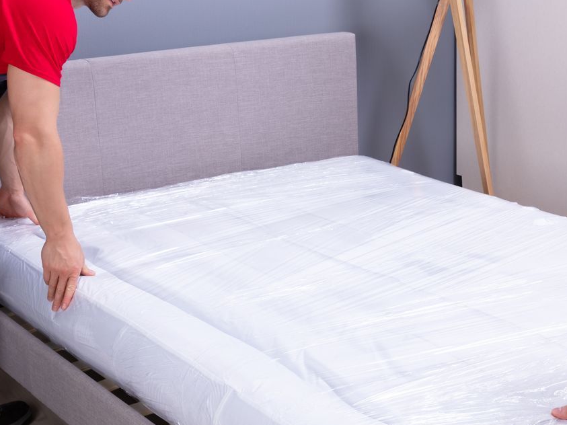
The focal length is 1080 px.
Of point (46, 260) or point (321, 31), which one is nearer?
point (46, 260)

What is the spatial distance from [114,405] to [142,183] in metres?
1.26

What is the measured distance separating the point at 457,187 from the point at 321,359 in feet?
4.37

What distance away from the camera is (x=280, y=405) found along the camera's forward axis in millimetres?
1880

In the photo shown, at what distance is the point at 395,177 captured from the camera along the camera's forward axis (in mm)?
3416

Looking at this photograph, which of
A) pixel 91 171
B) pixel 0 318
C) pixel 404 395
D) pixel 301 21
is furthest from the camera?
pixel 301 21

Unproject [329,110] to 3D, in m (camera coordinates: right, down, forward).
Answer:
(0.16, -0.36, 3.77)

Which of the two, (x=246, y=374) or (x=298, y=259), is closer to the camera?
(x=246, y=374)

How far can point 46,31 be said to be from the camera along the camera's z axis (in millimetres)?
2288

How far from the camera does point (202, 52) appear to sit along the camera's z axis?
348 cm

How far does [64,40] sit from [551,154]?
2.29m

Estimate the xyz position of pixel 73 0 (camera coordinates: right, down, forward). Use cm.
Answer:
(-49, -50, 258)

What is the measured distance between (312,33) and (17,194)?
4.72ft

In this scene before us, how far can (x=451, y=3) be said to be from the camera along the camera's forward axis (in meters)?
3.83

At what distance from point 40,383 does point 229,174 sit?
1126 mm

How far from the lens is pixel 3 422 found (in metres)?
2.84

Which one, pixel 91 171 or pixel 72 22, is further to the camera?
pixel 91 171

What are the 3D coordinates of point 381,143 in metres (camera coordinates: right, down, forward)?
(0.39, -0.27, 4.26)

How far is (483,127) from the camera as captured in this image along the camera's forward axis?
387 cm

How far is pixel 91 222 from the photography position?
3.03 metres

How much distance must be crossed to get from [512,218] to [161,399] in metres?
1.20

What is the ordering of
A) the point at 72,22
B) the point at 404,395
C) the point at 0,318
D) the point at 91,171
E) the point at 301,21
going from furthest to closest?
the point at 301,21 > the point at 91,171 > the point at 0,318 > the point at 72,22 > the point at 404,395

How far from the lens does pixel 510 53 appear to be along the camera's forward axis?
413 cm
